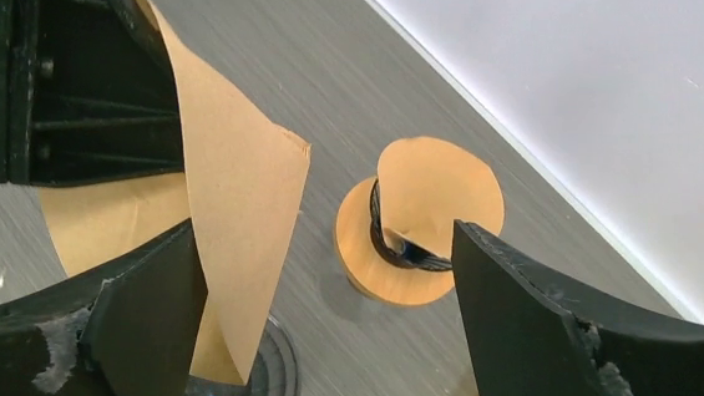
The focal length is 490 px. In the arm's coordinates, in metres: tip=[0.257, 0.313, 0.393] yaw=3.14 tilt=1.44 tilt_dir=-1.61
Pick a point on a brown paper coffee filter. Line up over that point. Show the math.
Brown paper coffee filter: pixel (241, 188)
Going straight down, the gripper lands at: (250, 372)
Offset right in the image: about -0.029 m
Offset up in the image: about 0.012 m
Image right, in the arm's axes = (cos(yaw), sin(yaw)) = (cos(3.14), sin(3.14)) = (-1.000, 0.002)
Image up, in the arm's axes = (-sin(yaw), cos(yaw)) = (-0.002, -1.000)
Move = offset right * image right + offset up * image up = -0.029 * (-1.000, 0.002) + 0.012 * (-0.002, -1.000) = (0.029, -0.012) m
Goal = tip + move = (0.257, 0.313) + (0.029, -0.012) = (0.286, 0.301) m
Length of the move = sqrt(0.029^2 + (-0.012)^2) = 0.031 m
Lined up before moving (within 0.02 m)? 0.031 >= 0.02, so no
